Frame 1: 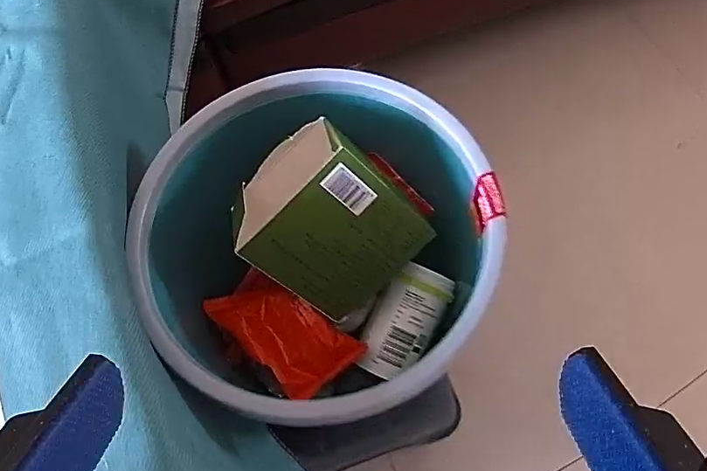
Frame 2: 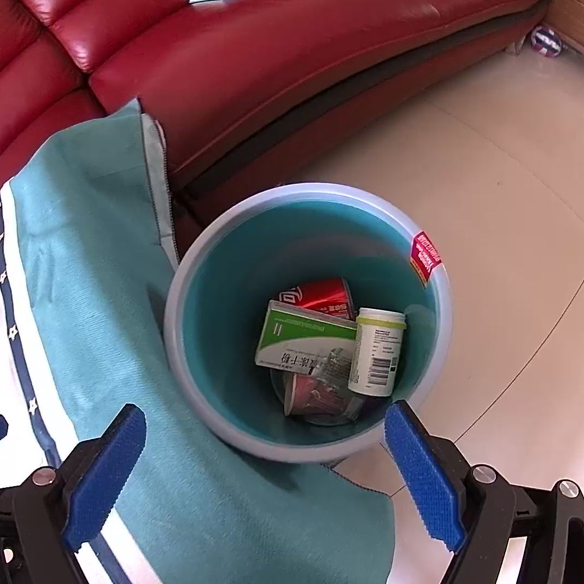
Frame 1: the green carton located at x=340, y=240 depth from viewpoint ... 0.341 m
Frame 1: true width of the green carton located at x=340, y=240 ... 0.119 m
